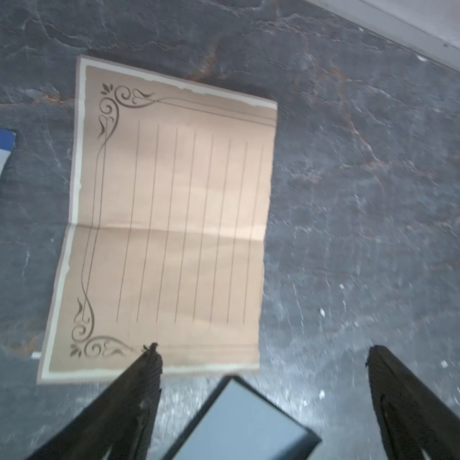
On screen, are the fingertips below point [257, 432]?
Nope.
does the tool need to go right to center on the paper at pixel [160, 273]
Nope.
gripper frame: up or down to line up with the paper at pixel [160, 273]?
Down.
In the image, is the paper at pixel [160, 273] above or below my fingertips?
Above.
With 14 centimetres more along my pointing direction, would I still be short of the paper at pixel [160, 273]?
Nope.
